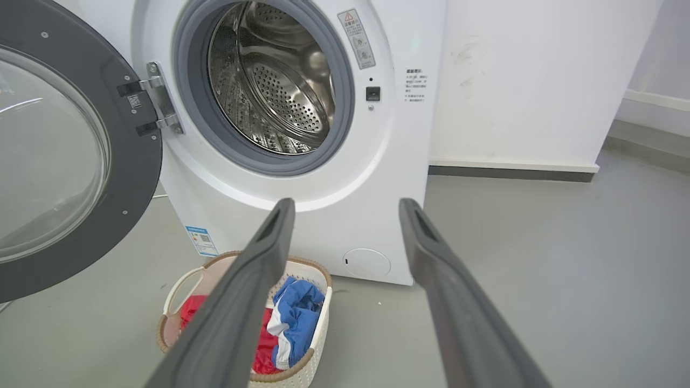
distance to point column 621, row 113 minus distance to point column 88, row 221 = 0.75 m
distance to point column 297, row 347 minus distance to point column 412, row 21 = 0.12 m
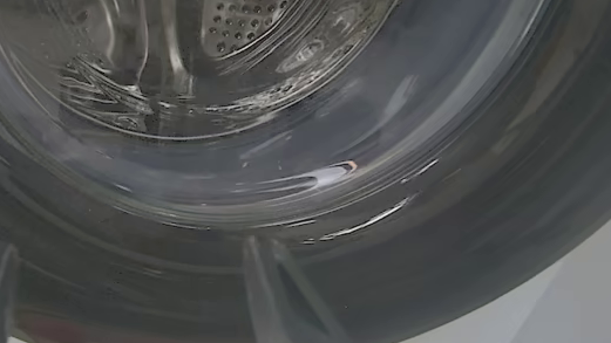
distance to point column 570, row 25 minus distance to point column 0, row 31 = 0.06 m
